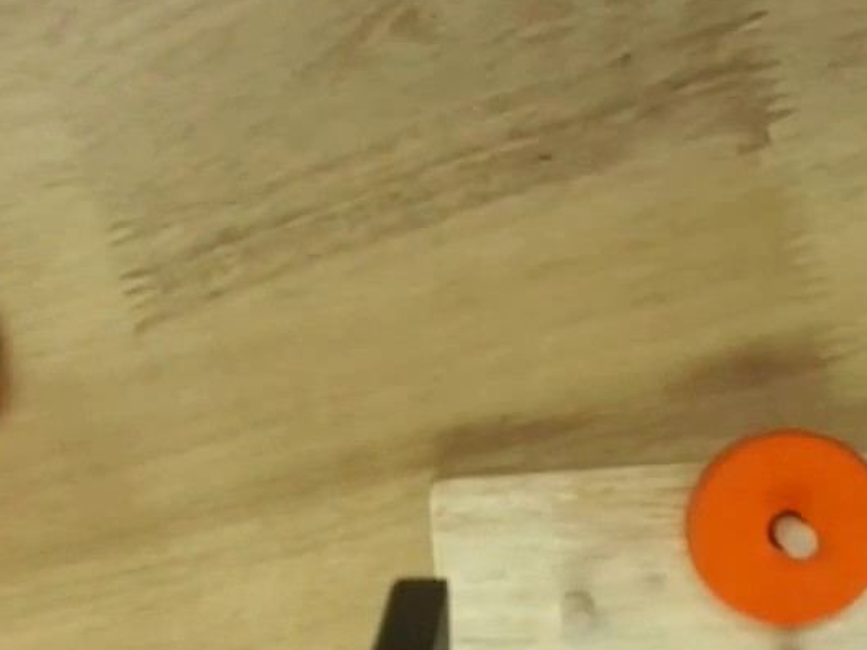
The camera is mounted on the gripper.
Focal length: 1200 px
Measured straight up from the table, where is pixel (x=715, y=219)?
0.000 m.
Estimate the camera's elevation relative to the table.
0.241 m.
